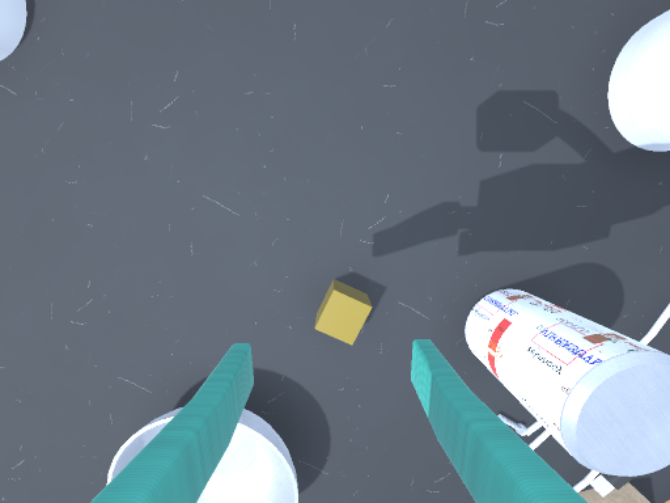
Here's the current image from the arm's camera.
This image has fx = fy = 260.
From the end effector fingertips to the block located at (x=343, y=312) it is 4 inches.
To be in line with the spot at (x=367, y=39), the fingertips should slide 1 inch right.
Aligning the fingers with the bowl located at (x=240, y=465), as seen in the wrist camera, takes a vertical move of 8 inches down.
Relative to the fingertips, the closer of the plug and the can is the can.
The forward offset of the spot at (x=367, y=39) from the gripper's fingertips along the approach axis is 6 inches.
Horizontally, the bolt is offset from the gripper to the right.
